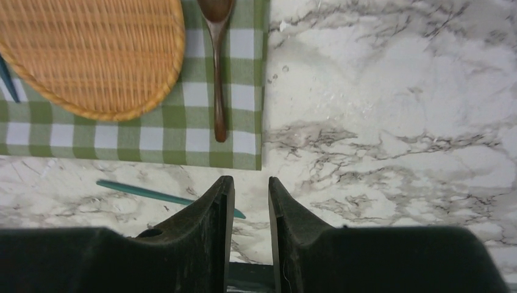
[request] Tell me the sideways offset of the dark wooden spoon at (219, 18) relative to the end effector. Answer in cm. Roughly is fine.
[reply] left 3
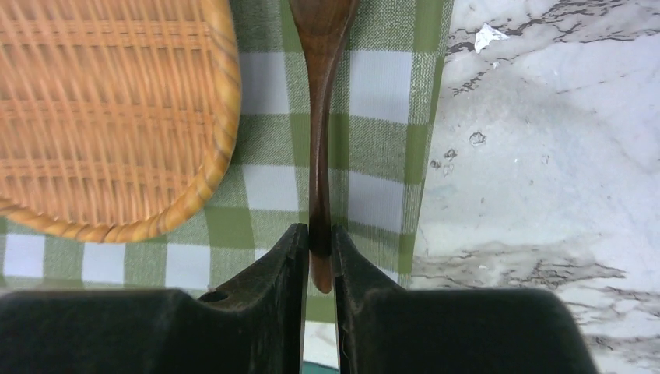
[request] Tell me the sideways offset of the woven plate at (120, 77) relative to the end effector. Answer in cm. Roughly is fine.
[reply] left 8
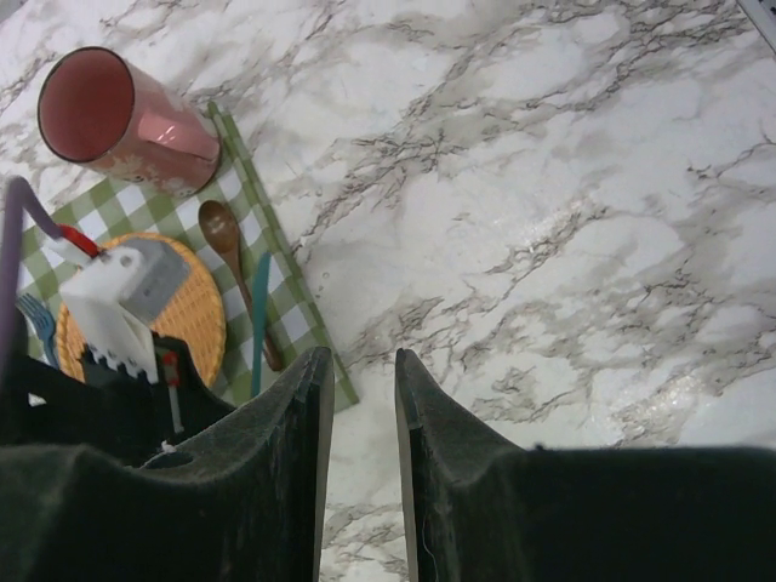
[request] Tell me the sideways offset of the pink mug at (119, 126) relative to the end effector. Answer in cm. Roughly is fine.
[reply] left 18
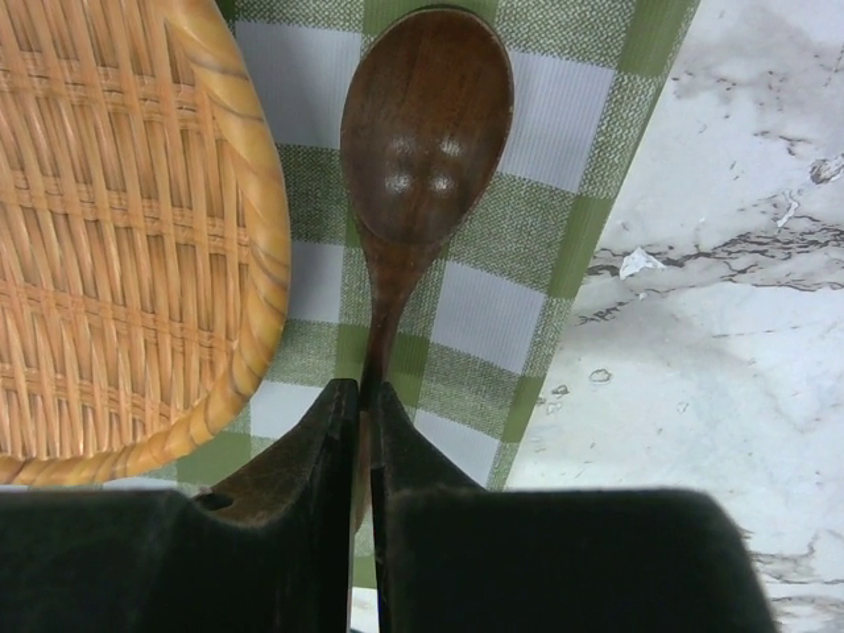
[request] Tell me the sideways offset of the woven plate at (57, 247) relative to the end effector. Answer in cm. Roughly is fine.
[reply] left 7
